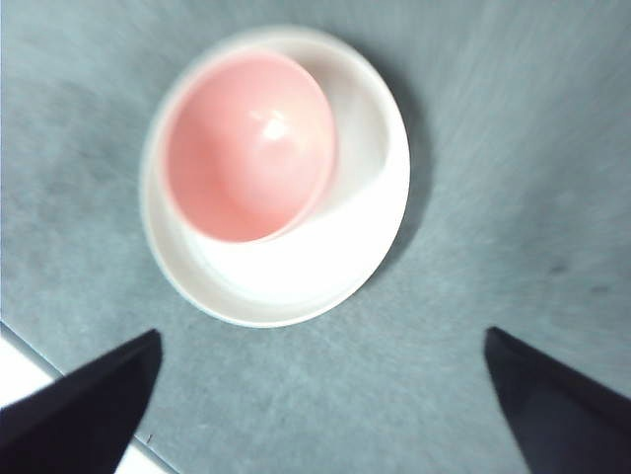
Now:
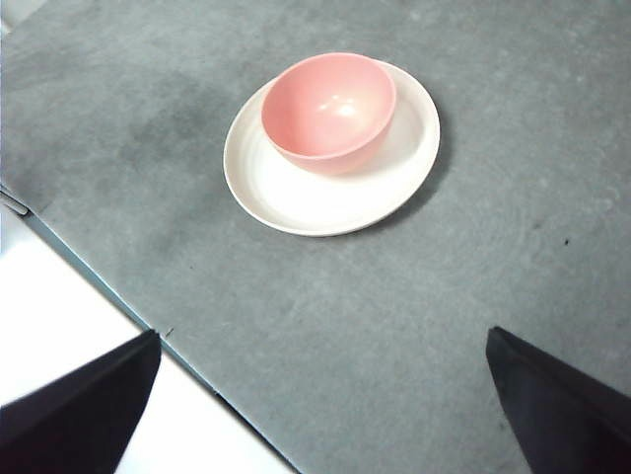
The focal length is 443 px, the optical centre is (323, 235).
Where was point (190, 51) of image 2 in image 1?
[75, 47]
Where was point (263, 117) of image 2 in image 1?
[170, 180]
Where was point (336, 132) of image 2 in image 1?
[276, 155]
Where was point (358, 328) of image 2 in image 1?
[349, 425]
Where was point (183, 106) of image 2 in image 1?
[88, 134]
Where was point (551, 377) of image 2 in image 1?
on the gripper
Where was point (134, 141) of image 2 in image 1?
[50, 195]
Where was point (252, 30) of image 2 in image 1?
out of view
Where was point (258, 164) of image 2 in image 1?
hidden
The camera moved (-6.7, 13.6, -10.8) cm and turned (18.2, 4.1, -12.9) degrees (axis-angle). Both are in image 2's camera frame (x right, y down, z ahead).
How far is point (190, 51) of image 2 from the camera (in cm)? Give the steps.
Same point in image 1: (75, 47)
Lens distortion: small
Corrected for the turn = (75, 47) rotated by (-18.2, -4.1, 12.9) degrees = (89, 143)
Shift in x = 89 - 190 = -101 px
Pixels from centre = 89 - 323 = -234 px
Depth = (focal length × move right - pixels from centre × move ahead) / shift = (443 × (-6.7) - (-234) × (-10.8)) / (-101) = (-2968.1 - 2527.2) / (-101) = -5495.3 / (-101) = 54.4 cm
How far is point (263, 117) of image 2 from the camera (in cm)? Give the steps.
Same point in image 1: (170, 180)
Lens distortion: small
Corrected for the turn = (170, 180) rotated by (-18.2, -4.1, 12.9) degrees = (134, 284)
Shift in y = 284 - 117 = 167 px
Pixels from centre = 284 - 235 = 49 px
Depth = (focal length × move down - pixels from centre × move ahead) / shift = (443 × 13.6 - 49 × (-10.8)) / 167 = (6024.8 - (-529.2)) / 167 = 6554 / 167 = 39.2 cm
